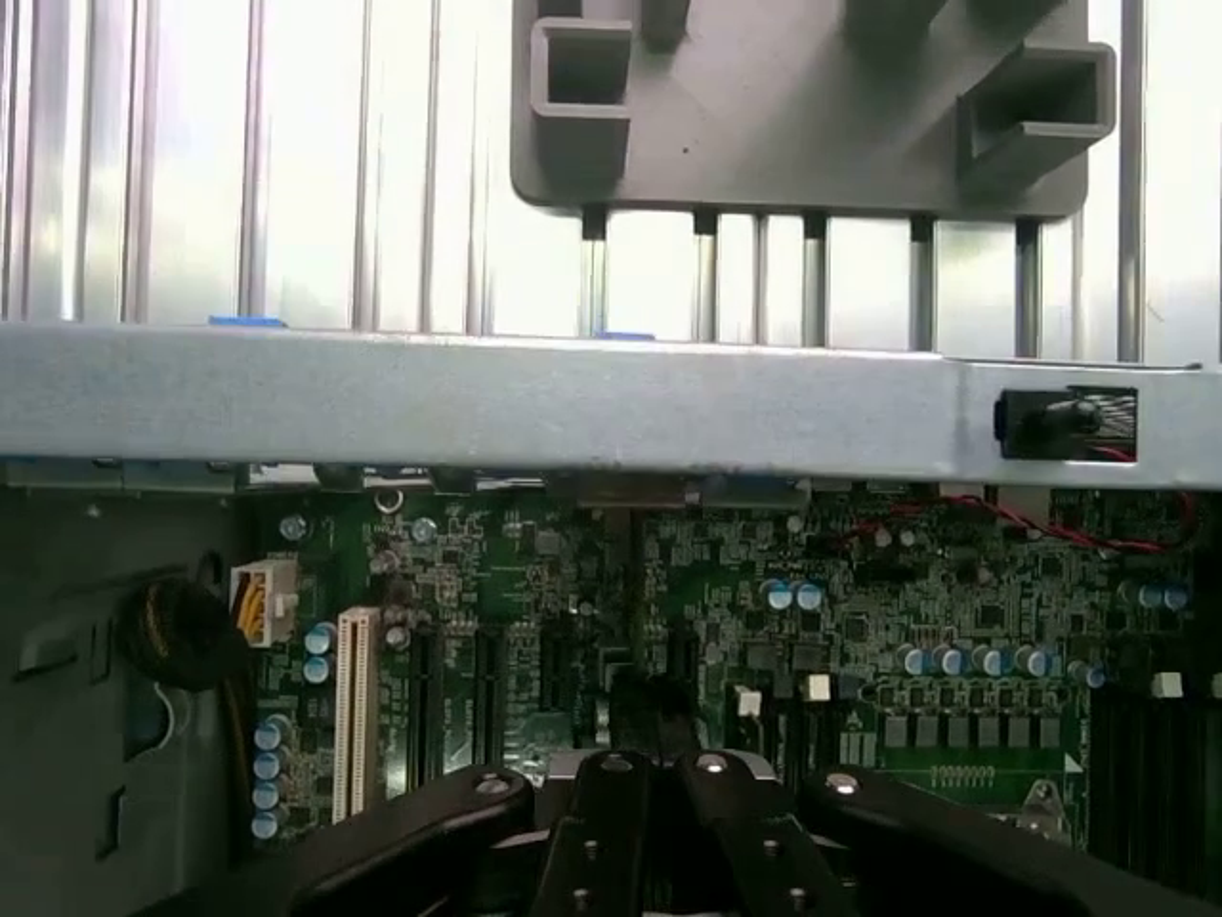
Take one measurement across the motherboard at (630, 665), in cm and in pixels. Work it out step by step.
Actual size ≈ 29.3 cm
Endpoints: (260, 665), (1158, 665)
Size in pixels = 1158 − 260 = 898 px
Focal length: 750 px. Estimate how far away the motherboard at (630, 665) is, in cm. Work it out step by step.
Depth = focal length × actual size ÷ size in pixels = 750 × 29.3 ÷ 898 = 24.5 cm
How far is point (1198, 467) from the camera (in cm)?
9.8
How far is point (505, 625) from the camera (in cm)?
24.2
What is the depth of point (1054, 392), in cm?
9.8
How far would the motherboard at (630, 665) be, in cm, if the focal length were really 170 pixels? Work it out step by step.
Depth = focal length × actual size ÷ size in pixels = 170 × 29.3 ÷ 898 = 5.5 cm
